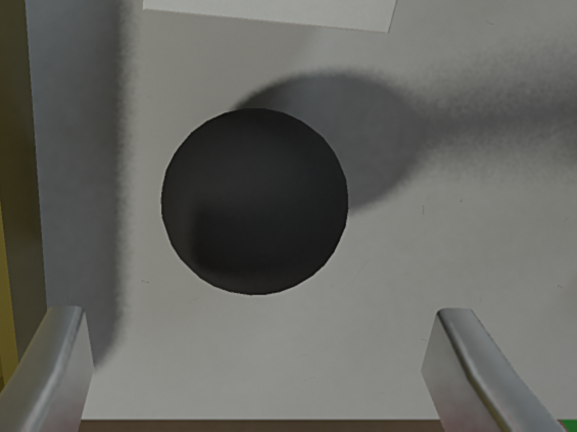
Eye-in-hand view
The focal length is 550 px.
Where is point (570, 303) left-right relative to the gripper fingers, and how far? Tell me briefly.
Roughly 0.141 metres right for point (570, 303).
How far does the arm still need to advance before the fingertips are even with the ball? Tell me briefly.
Looks like 0.033 metres.
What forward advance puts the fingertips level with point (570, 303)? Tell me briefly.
0.091 metres.
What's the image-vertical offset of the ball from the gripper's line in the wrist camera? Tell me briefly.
Just 0.016 metres up.
